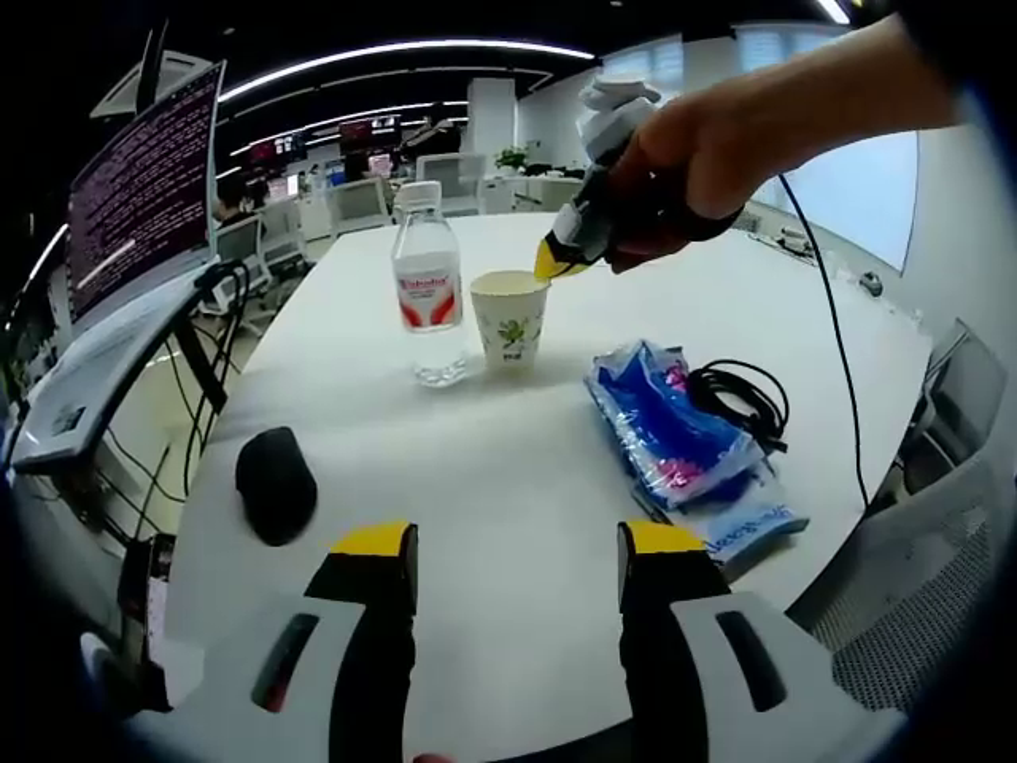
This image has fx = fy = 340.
Which is farther out, the white cap at [415, 194] or the black mouse? Answer in a sentence.
Measured from the camera, the farther of the white cap at [415, 194] and the black mouse is the white cap.
Could a parallel gripper set to 8 cm close around the paper cup?
Yes.
Work out how long the paper cup is. (in centimeters) Answer in a sentence.
Judging from the image, the paper cup is about 9.3 cm long.
Can you tell how far the paper cup is from the camera? (in centimeters) Answer in a sentence.
The z-distance from the camera to the paper cup is 26.1 cm.
